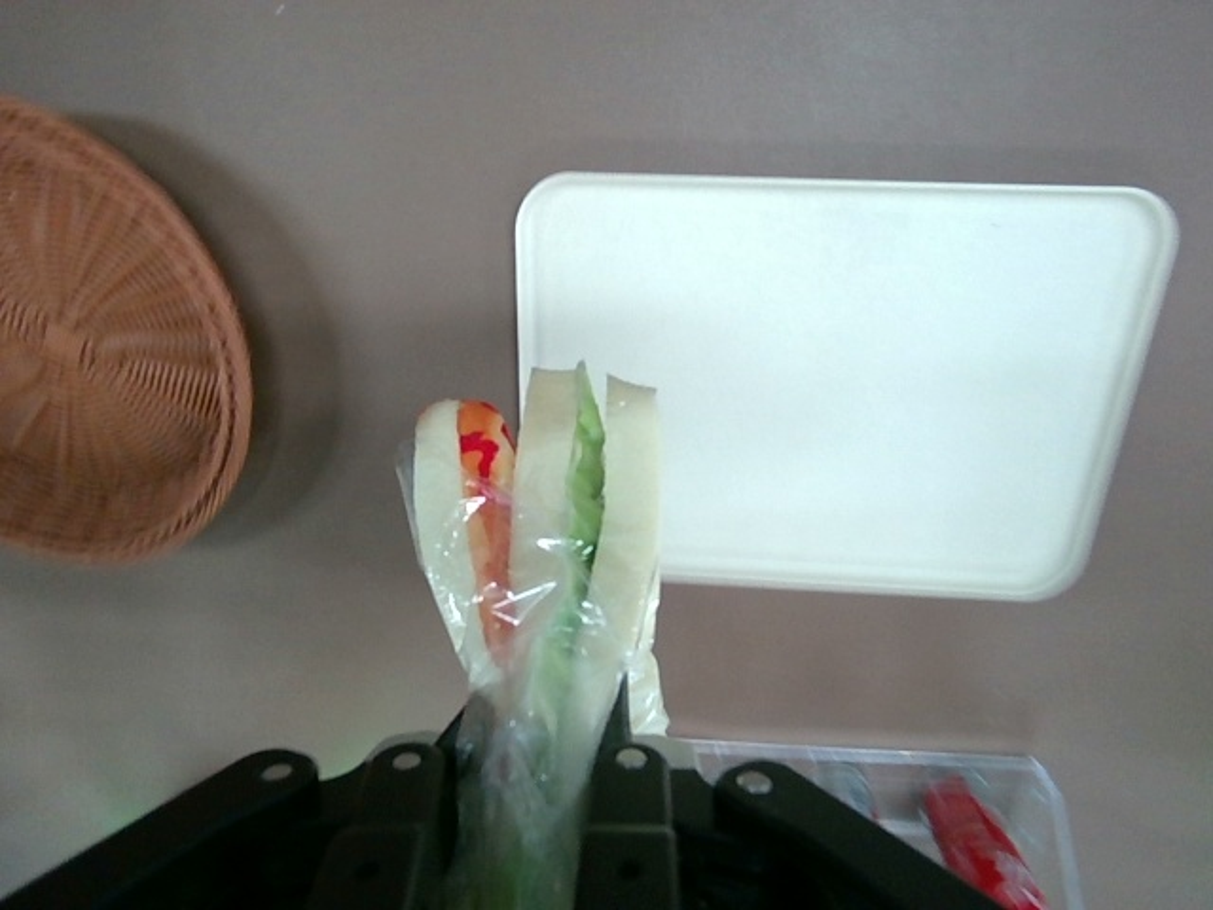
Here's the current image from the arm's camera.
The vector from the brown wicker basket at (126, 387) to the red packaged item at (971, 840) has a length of 65 cm.
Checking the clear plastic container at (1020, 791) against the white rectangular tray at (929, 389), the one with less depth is the white rectangular tray.
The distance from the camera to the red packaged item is 50 cm.
